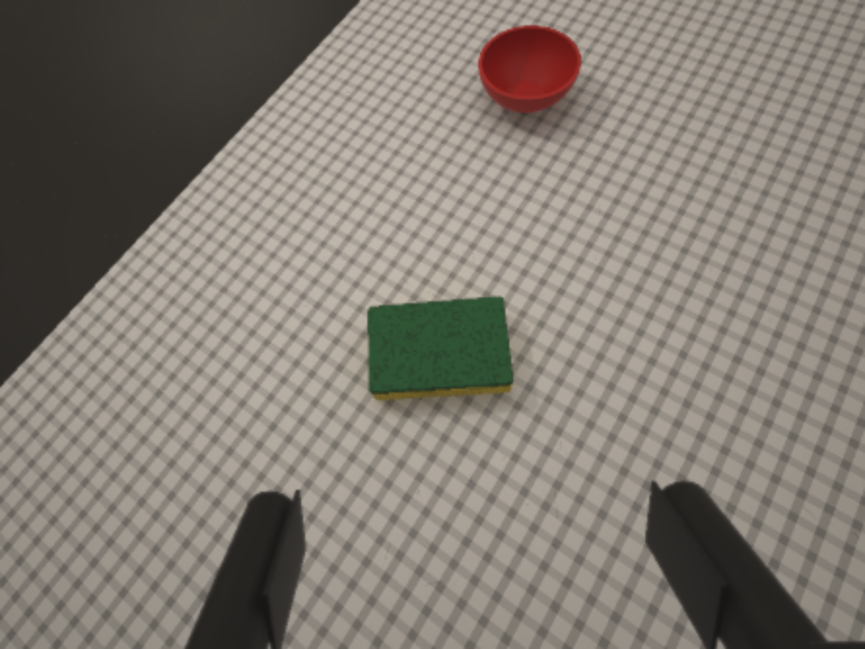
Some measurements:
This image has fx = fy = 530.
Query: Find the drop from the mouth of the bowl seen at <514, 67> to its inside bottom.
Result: 4.0 cm
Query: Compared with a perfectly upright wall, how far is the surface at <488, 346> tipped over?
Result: 90°
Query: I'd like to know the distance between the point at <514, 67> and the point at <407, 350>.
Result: 30.7 cm
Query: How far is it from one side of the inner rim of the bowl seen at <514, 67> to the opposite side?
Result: 8.3 cm
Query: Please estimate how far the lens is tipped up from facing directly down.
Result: 21°
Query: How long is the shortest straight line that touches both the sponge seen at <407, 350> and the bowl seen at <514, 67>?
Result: 18.0 cm
